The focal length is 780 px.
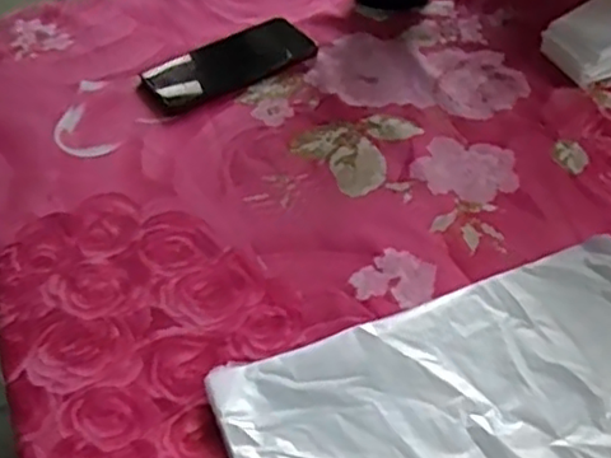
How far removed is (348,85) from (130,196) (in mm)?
225

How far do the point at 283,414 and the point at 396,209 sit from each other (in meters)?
0.203

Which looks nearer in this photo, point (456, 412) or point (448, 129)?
point (456, 412)

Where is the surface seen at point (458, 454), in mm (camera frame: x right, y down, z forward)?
(93, 136, 459)

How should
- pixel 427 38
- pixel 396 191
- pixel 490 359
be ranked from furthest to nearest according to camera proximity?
pixel 427 38 > pixel 396 191 > pixel 490 359

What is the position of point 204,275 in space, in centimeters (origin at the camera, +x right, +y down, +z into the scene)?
(-7.5, 3.5, 58.3)

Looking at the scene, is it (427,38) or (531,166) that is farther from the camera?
(427,38)

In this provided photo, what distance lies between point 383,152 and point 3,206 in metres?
0.318

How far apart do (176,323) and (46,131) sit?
0.827ft

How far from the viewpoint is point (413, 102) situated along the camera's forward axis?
2.290 ft

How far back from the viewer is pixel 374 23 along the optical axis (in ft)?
2.556

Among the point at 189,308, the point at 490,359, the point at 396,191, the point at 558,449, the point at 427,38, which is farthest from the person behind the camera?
the point at 427,38

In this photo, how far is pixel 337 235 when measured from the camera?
1.944 ft

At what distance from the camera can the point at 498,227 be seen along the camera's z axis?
595mm

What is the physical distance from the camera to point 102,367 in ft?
1.752

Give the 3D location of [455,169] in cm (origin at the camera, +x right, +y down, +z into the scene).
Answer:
(12.2, -4.8, 63.5)

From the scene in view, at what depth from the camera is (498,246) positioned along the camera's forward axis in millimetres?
585

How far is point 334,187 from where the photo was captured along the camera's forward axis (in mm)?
638

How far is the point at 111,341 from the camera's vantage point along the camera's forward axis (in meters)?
0.549

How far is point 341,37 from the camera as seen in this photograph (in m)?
0.764

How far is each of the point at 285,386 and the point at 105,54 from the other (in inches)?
16.80

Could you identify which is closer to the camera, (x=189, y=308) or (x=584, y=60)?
(x=189, y=308)

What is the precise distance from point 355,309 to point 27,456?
0.778 feet
